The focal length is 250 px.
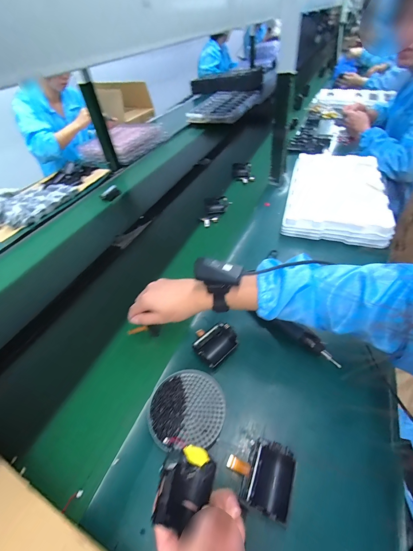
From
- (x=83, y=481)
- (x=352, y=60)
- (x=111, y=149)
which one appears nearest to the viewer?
(x=83, y=481)

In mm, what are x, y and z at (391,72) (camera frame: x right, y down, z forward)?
(991, -1084, 1343)

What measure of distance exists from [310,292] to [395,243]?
25.82 inches

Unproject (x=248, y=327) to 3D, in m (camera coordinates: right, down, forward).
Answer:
(0.080, 0.099, 0.476)

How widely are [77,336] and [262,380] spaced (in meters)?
0.57

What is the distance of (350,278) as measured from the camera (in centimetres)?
33.2

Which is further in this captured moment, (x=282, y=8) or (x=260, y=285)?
(x=282, y=8)

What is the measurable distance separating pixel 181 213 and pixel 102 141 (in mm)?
492

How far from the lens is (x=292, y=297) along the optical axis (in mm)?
354

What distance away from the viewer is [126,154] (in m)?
1.12

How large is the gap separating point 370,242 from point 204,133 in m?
1.17

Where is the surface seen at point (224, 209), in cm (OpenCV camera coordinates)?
(5.5, -20.7, 78.8)

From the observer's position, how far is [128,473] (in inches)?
13.74

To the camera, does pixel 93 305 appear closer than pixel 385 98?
Yes

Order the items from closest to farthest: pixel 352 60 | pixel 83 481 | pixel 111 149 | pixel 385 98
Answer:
pixel 83 481
pixel 111 149
pixel 385 98
pixel 352 60

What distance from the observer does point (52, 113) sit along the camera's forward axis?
1231 millimetres

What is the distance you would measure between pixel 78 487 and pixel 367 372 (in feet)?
1.48

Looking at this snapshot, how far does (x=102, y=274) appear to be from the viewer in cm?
80.6

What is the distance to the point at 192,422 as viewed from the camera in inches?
14.69

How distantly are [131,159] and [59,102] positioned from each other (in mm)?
514

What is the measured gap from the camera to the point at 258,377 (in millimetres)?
425

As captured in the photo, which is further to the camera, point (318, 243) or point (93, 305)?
point (93, 305)

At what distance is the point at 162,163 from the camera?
4.604ft
